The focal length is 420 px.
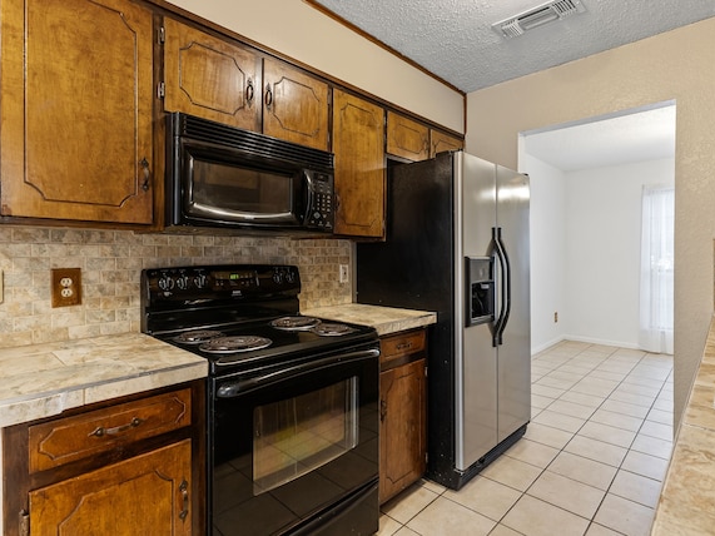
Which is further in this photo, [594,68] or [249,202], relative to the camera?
[594,68]

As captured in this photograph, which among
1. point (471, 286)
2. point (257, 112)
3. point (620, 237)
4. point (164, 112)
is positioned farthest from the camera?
point (620, 237)

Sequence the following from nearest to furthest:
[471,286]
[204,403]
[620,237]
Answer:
[204,403] → [471,286] → [620,237]

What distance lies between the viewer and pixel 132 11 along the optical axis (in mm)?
1475

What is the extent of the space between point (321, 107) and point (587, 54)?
5.77 ft

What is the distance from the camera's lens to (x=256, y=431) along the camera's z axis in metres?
1.41

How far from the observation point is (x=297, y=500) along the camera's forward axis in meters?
1.53

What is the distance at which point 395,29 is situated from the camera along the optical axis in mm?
2339

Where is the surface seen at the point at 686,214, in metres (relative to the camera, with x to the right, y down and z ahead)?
(1.83, -0.30, 2.32)

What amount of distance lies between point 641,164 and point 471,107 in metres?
3.52

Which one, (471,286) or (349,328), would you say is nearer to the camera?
(349,328)

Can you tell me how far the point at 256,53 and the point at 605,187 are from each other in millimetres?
5407

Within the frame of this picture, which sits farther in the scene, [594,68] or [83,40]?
[594,68]

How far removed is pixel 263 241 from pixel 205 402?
1019 mm

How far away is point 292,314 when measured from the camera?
2195 millimetres

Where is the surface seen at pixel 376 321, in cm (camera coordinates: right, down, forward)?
(9, 26, 204)

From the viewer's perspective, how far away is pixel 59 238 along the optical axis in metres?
1.54

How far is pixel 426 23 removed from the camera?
7.41ft

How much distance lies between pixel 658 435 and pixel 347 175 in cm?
277

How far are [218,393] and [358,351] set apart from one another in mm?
621

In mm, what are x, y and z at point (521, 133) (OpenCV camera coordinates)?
(1160, -952, 2963)

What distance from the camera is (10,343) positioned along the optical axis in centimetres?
144

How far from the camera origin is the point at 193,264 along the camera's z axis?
1.90 meters
